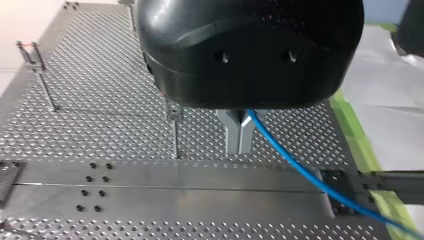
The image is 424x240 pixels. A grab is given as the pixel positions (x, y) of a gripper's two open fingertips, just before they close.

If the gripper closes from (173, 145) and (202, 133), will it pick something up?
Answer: No

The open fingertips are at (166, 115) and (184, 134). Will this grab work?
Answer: No

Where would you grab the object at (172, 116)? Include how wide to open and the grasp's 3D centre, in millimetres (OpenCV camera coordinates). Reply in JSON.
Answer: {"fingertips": [[165, 125], [182, 122]], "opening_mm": 34, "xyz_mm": [-83, -12, 605]}

